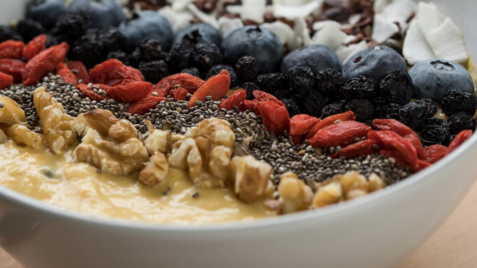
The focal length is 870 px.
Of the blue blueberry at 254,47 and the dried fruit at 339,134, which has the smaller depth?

the dried fruit

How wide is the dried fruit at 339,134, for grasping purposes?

6 millimetres

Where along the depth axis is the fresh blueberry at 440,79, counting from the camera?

226 millimetres

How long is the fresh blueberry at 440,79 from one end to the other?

16 millimetres

